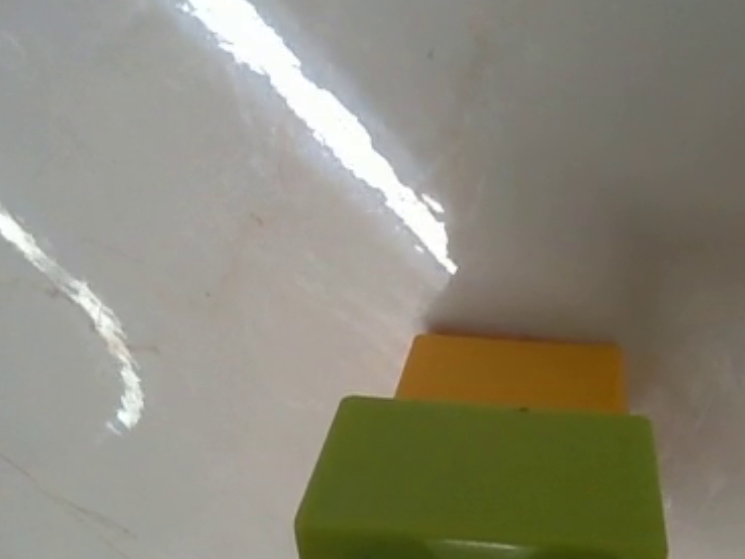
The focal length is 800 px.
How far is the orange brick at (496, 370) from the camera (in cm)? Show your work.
Real size ≈ 3.2 cm
Edge pixels: (404, 364), (624, 380)
Size in pixels = √((624 - 404)² + (380 - 364)²) = 221 px
Depth = focal length × real size / size in pixels = 800 × 3.2 / 221 = 11.6 cm
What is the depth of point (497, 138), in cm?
10.6
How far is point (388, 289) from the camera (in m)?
0.123
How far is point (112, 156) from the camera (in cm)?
12.0
